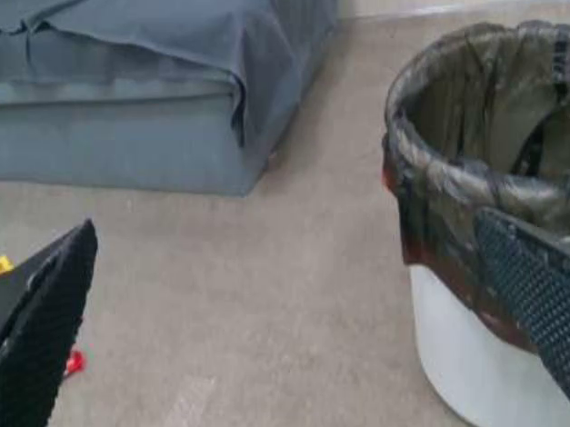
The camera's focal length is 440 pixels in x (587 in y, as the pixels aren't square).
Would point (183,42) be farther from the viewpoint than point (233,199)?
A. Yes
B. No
B.
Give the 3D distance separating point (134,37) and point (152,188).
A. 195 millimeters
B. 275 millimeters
B.
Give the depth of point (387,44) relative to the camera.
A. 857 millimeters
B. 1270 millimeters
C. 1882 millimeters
B.
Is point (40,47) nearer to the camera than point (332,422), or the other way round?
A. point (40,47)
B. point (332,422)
B.
